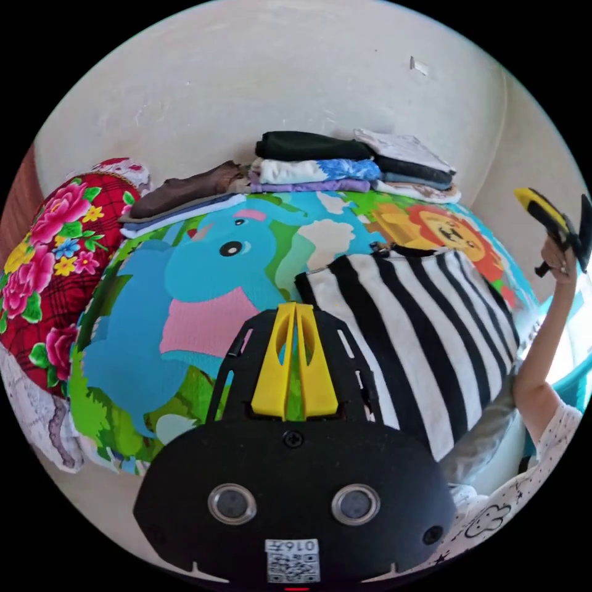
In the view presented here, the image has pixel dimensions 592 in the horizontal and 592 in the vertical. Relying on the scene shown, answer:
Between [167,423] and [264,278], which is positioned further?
[264,278]

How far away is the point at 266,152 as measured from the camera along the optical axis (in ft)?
1.456

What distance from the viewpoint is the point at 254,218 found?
0.441 m

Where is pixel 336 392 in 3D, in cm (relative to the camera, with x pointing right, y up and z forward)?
(1.6, -3.7, 6.6)

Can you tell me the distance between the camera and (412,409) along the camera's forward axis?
0.174 m

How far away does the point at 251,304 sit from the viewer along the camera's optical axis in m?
0.287

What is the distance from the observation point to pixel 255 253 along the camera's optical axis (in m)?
0.360

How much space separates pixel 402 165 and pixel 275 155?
0.485m

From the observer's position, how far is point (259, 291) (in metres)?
0.303

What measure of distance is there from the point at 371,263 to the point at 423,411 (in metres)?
0.247

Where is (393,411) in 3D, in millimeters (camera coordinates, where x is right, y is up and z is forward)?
(123, -140, 176)

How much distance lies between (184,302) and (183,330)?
61 mm

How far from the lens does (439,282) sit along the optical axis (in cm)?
26.1

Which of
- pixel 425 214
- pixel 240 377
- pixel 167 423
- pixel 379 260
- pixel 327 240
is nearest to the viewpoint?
pixel 240 377

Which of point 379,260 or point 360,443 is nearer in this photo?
point 360,443

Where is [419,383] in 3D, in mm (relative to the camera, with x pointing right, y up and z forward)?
(165, -111, 187)

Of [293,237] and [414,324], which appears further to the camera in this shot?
[293,237]

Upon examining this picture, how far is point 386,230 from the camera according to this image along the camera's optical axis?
0.421 metres

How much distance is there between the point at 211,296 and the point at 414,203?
0.797 metres

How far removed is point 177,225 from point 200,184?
156 millimetres

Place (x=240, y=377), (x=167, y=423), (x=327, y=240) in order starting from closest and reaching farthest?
(x=240, y=377) < (x=167, y=423) < (x=327, y=240)

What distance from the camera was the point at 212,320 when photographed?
0.882 feet

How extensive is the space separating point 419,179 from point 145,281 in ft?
3.334
